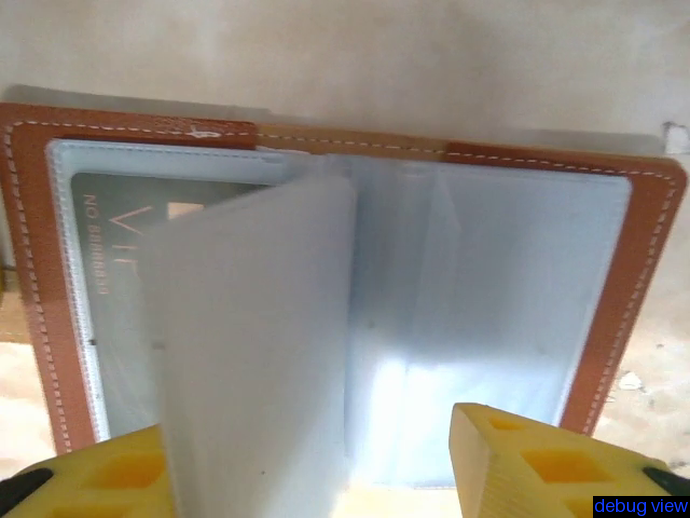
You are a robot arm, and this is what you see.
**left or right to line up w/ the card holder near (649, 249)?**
Right

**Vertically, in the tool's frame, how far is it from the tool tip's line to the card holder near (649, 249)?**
0.026 meters up

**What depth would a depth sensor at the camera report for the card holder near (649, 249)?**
About 0.114 meters

